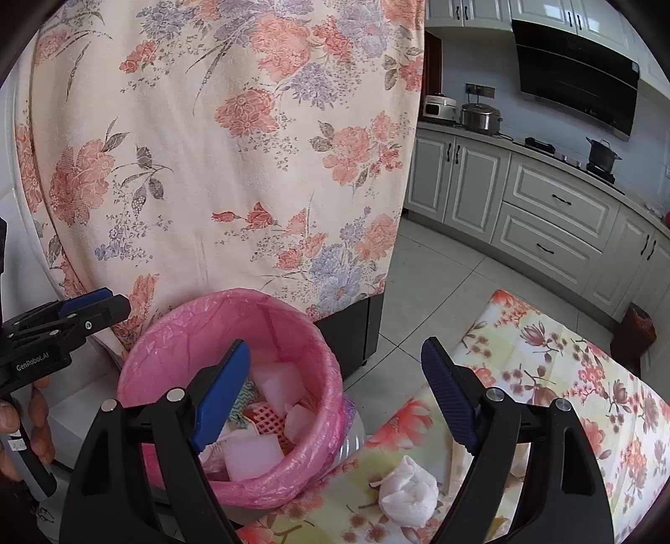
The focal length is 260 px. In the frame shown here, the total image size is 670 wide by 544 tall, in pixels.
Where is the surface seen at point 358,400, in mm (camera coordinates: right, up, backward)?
(80, -451, -864)

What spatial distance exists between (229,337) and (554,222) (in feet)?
5.400

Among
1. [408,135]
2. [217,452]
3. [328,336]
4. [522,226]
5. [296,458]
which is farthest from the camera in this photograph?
[522,226]

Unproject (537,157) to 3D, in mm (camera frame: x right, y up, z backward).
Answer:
(1114, 661, -992)

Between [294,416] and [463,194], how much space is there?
5.493 ft

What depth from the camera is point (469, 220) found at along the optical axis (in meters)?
1.558

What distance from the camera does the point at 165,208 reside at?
275 millimetres

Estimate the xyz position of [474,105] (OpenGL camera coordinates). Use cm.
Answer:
(92.4, 114.8, -126.2)

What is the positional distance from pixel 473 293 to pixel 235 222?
1317 millimetres

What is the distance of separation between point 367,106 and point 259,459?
1.792ft

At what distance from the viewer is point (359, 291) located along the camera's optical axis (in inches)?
25.18

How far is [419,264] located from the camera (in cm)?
152.1

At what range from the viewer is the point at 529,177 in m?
1.101

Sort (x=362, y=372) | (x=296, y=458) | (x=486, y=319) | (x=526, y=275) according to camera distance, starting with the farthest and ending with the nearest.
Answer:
1. (x=526, y=275)
2. (x=362, y=372)
3. (x=486, y=319)
4. (x=296, y=458)

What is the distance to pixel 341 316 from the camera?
2.259 feet

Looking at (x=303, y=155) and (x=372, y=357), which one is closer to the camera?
(x=303, y=155)

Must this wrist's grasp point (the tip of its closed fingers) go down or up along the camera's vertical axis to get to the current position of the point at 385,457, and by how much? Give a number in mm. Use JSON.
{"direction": "down", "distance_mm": 147}

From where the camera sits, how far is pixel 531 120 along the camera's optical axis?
3.996ft

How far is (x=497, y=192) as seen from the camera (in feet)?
4.295

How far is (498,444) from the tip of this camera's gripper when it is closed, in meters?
0.092

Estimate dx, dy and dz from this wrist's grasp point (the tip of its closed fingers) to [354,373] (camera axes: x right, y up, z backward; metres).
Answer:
(0.066, -0.341, -0.827)

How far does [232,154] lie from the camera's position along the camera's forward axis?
299mm

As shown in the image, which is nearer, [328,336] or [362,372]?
[328,336]

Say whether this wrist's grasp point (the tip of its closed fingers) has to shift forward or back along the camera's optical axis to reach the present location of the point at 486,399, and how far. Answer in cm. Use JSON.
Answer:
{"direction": "back", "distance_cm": 6.2}

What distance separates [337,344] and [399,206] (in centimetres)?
42.5

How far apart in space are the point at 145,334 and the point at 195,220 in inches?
6.54

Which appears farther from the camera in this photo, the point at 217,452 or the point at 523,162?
the point at 523,162
